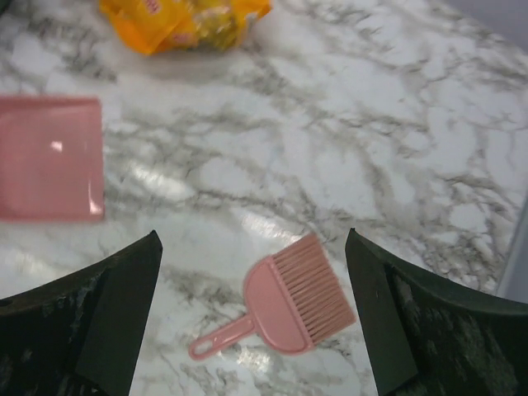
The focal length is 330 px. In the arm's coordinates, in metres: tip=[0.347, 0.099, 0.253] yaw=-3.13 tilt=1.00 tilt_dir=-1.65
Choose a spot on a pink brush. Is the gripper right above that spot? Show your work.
Pink brush: at (298, 305)
Going straight down, the gripper lands at: (234, 241)
Gap right in the image ≈ 0.076 m
Gap up in the image ≈ -0.078 m
Image right, in the arm's axes = (cos(yaw), sin(yaw)) = (cos(-3.13), sin(-3.13)) = (-1.000, -0.012)
Image up, in the arm's axes = (-sin(yaw), cos(yaw)) = (0.012, -1.000)
Move = gap right · image right + gap up · image up = 0.076 · (-1.000, -0.012) + (-0.078) · (0.012, -1.000) = (-0.077, 0.077) m
New position = tip + move = (0.347, 0.099) + (-0.077, 0.077) = (0.270, 0.176) m
Distance to move = √((-0.077)² + 0.077²) = 0.109 m
Lined up (within 0.02 m)? 0.109 ≥ 0.02, so no
